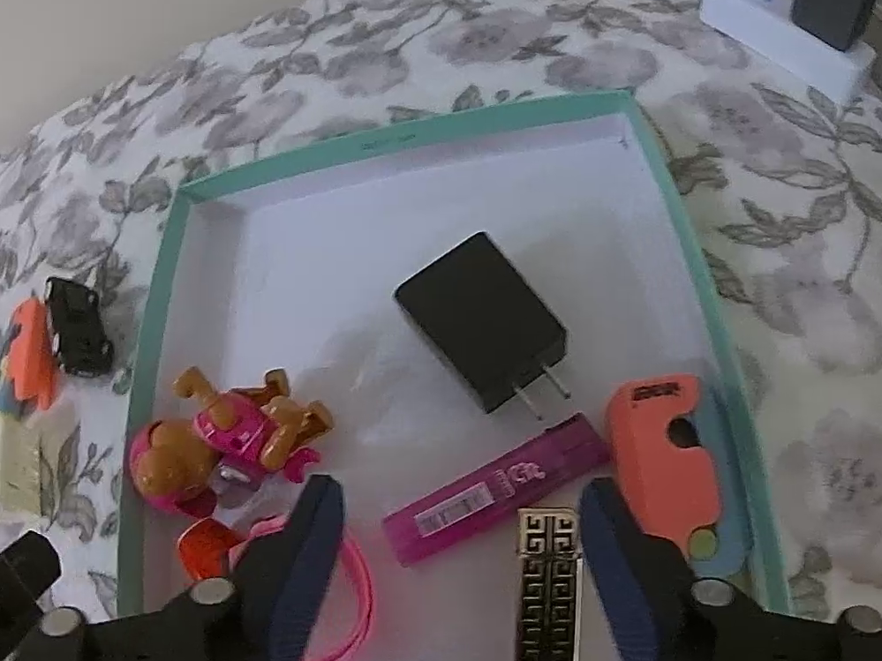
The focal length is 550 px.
### Suppose the white power strip at (743, 6) gets carried past the black adapter at (478, 313) to its far side. Would it go right or left across the image?
left

### Counting the purple lighter at (571, 448) and the white power strip at (743, 6), how many lie further right in the image than the white power strip at (743, 6): none or one?
none

